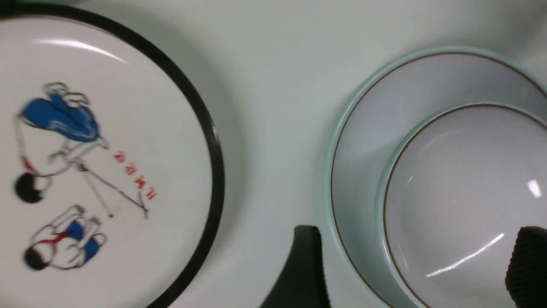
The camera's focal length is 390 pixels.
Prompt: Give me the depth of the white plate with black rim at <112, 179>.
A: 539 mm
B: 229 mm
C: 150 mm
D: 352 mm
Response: B

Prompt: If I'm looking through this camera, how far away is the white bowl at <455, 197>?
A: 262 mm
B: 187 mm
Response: A

